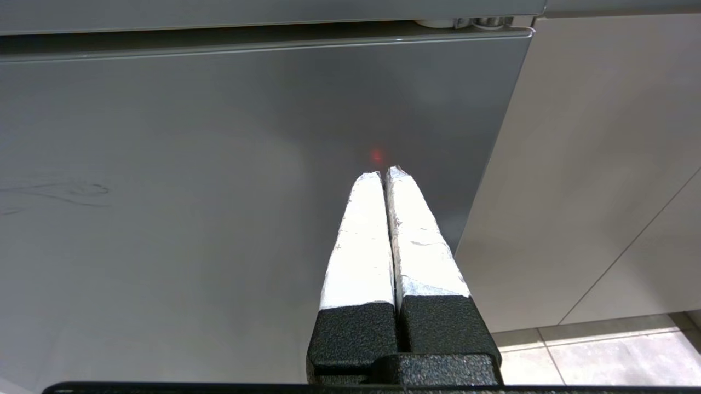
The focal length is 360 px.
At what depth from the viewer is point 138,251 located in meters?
0.35

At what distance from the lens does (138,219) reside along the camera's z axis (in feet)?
1.05
